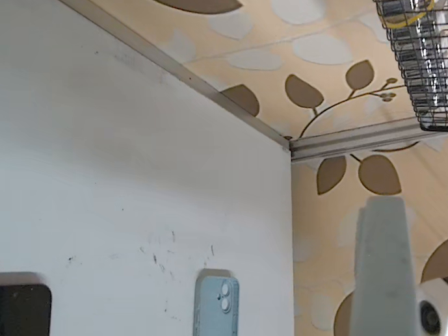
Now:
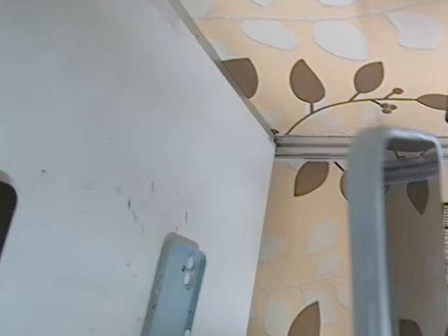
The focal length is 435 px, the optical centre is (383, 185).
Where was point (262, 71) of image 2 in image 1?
[258, 91]
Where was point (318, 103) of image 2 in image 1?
[320, 106]
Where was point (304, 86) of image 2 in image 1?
[302, 96]
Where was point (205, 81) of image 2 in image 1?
[204, 118]
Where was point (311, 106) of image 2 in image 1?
[314, 110]
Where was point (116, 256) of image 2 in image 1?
[153, 307]
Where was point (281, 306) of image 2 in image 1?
[324, 299]
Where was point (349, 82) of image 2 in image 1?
[342, 83]
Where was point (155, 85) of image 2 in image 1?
[156, 143]
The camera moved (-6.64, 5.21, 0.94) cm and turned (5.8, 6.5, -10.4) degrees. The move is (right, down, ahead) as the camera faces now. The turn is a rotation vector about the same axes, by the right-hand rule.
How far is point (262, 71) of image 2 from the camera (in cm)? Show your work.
Same point in image 1: (258, 91)
Lens distortion: small, but non-square pixels can throw off triangulation
Estimated depth ≈ 65.7 cm
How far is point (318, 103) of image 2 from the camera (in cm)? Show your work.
Same point in image 1: (320, 106)
Lens distortion: small, but non-square pixels can throw off triangulation
Estimated depth ≈ 73.1 cm
